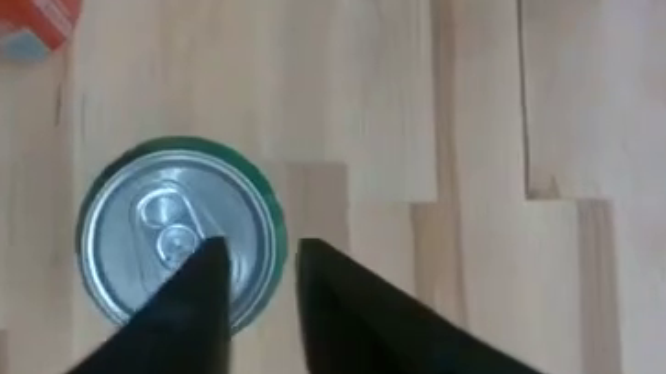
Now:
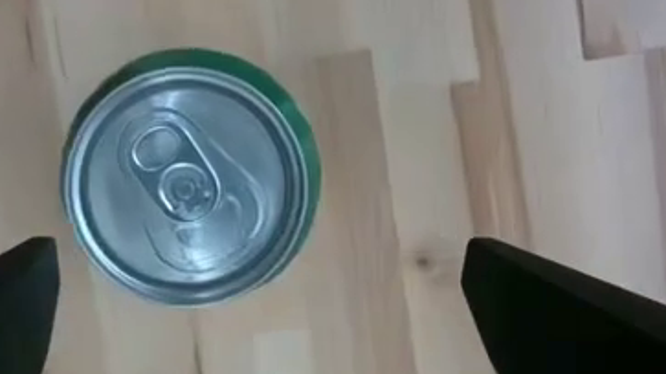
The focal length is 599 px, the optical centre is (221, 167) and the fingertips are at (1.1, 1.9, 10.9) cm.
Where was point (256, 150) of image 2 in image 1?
[239, 223]
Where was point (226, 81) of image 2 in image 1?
[223, 167]
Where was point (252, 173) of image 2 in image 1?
[233, 240]
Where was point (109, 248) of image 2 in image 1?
[111, 289]
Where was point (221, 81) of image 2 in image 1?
[219, 166]
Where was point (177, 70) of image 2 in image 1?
[185, 152]
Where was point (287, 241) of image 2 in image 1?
[254, 296]
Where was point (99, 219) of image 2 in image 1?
[107, 263]
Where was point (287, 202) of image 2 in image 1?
[257, 267]
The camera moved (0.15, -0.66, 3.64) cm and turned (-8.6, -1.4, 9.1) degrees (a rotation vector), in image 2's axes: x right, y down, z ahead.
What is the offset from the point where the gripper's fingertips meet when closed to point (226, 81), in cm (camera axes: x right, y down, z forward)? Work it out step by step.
Match in image 1: (223, 167)
Lens distortion: small
With the camera's turn undone = (223, 167) rotated by (8.6, 1.4, -9.1) degrees = (230, 75)
Disparity in y = 75 - 81 = -6 px, too small to triangulate
Depth by eye ~ 13.2 cm
Right of the camera = (x - centre x) * depth / focal length = (226 - 221) * 13.2 / 599 = 0.1 cm
Down from the camera = (y - centre y) * depth / focal length = (81 - 167) * 13.2 / 599 = -1.9 cm
From the fingertips = (right, down, depth) - fingertips = (0.1, -1.9, 13.2) - (1.1, 1.9, 10.9) = (-1.0, -3.8, 2.3) cm
Between the fingers? no
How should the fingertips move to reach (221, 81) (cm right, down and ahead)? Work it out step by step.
Match in image 1: (219, 166)
Lens distortion: small
With the camera's turn undone = (219, 166) rotated by (8.6, 1.4, -9.1) degrees = (226, 75)
Disparity in y = 75 - 81 = -6 px, too small to triangulate
Depth by eye ~ 13.2 cm
Right of the camera = (x - centre x) * depth / focal length = (221 - 221) * 13.2 / 599 = 0.0 cm
Down from the camera = (y - centre y) * depth / focal length = (81 - 167) * 13.2 / 599 = -1.9 cm
From the fingertips = (right, down, depth) - fingertips = (0.0, -1.9, 13.2) - (1.1, 1.9, 10.9) = (-1.1, -3.8, 2.3) cm
Between the fingers? no
